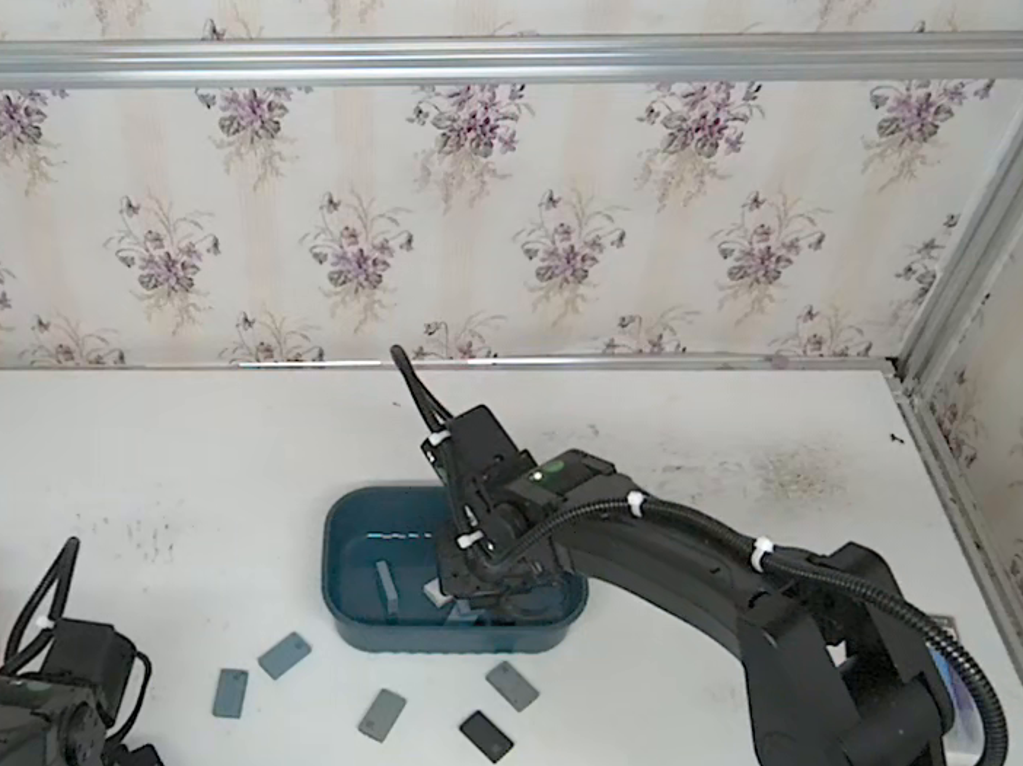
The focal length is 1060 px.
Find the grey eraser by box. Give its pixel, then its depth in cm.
(519, 693), 96.2 cm
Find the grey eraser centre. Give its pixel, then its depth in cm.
(385, 707), 94.9 cm
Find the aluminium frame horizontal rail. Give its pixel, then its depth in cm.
(260, 61), 97.1 cm
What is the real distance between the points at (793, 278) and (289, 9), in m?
0.621
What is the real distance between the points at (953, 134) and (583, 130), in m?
0.358
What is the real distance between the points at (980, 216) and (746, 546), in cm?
70.1
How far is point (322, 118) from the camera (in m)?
1.042
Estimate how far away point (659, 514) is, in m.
0.664
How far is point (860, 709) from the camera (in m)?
0.551
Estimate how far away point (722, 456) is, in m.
1.142
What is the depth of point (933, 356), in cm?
121.9
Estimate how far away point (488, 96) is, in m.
1.032
